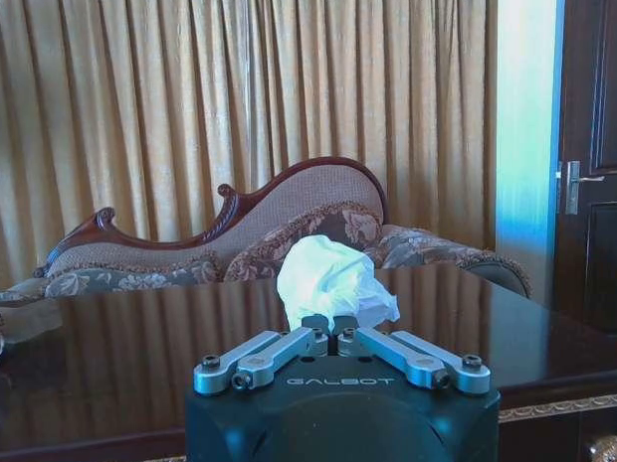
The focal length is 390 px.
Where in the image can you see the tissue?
(332, 280)

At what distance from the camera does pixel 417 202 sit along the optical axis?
2.639 m

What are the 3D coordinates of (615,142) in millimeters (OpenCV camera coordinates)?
(1344, -388, 1692)

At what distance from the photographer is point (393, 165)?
257.9 centimetres

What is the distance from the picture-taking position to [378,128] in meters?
2.519

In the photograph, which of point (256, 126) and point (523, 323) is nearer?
point (523, 323)

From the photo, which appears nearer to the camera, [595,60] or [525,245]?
[595,60]

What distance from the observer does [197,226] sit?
2414 mm

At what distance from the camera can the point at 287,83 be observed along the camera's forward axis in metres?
2.401

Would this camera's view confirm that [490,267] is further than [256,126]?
No

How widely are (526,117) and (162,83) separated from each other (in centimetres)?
199.6

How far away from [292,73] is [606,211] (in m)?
1.814

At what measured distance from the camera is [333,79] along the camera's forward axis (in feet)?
8.055

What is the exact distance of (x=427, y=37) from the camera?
8.197 ft

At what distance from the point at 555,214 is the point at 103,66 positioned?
98.37 inches

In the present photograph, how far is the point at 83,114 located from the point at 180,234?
0.880 m

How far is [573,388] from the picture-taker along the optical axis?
38.1 cm

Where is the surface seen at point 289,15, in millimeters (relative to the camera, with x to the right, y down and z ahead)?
(-117, -1309, 2350)
